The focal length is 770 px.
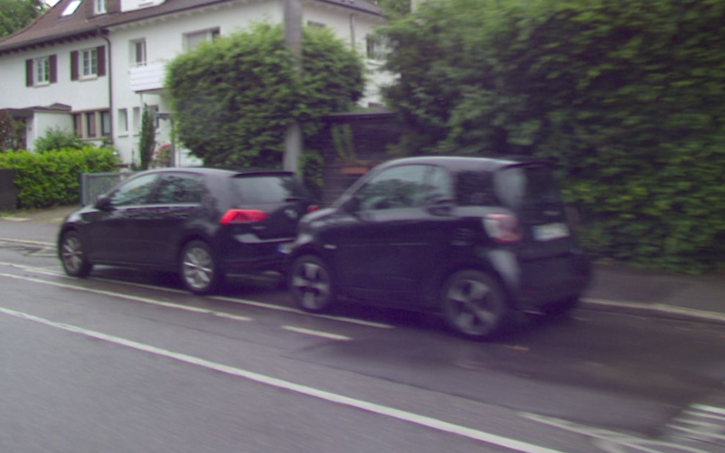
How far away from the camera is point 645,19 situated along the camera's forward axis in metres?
8.57

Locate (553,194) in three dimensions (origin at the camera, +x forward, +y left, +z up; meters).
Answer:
(7.14, -1.76, 0.29)

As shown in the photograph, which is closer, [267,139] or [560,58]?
[560,58]

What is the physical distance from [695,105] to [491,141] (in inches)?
100.0

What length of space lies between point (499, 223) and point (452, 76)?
5.05 m

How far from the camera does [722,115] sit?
856 cm

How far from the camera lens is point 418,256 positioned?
6.65 meters

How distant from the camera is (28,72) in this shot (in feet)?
118

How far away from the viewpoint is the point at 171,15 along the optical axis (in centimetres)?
2909

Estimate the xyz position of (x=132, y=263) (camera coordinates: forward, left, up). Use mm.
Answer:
(9353, 2792, -432)

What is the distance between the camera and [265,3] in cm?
2693

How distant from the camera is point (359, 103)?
1378cm

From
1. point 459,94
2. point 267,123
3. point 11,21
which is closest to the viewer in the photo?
point 459,94

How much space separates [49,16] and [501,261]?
37055 millimetres

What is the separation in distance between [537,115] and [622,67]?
4.68 feet

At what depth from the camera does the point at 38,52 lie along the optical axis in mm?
35407

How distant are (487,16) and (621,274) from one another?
3.80 metres

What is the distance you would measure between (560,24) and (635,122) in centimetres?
144

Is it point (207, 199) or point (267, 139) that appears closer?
point (207, 199)

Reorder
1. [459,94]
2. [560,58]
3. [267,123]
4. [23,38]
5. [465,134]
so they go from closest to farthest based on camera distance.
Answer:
[560,58], [465,134], [459,94], [267,123], [23,38]

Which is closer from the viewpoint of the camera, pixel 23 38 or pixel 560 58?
pixel 560 58

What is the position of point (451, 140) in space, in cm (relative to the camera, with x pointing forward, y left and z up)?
(1092, -125, 120)

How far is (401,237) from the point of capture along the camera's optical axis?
22.5ft
